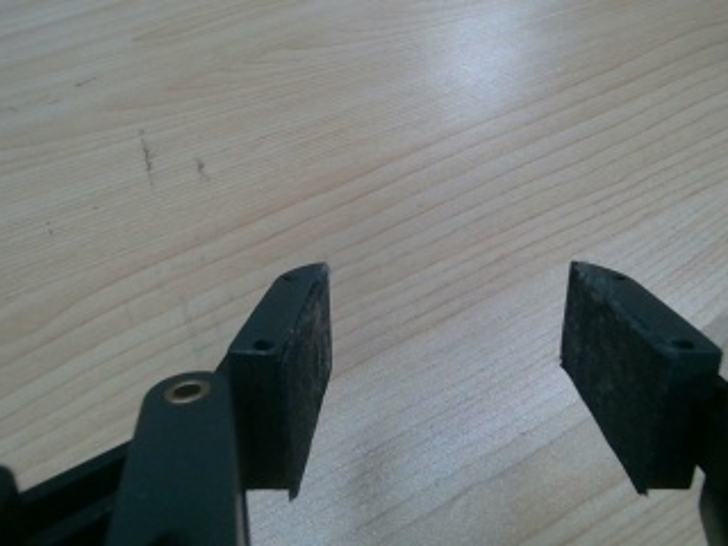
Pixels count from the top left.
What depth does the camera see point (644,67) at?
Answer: 0.224 m
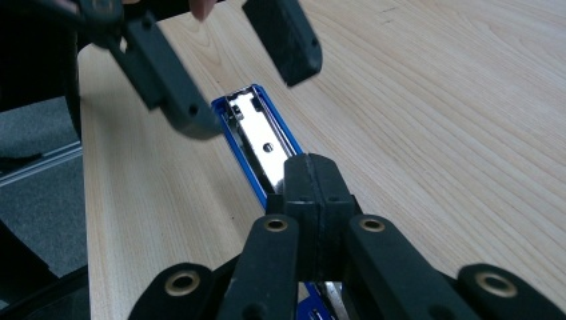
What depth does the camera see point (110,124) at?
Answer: 0.233 m
